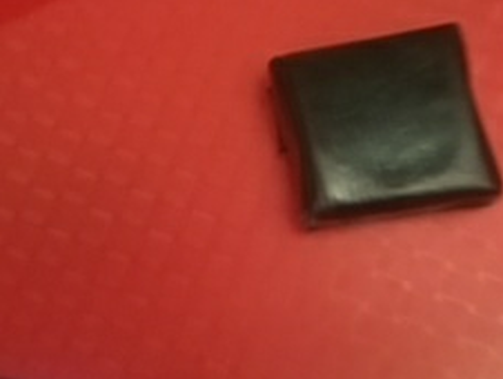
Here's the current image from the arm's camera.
Q1. Determine whether the black box is narrower than 8 cm. (Y/N)
A1. Y

Q2. What's the z-distance of the black box from the camera? In cm, please.
A2. 16.6

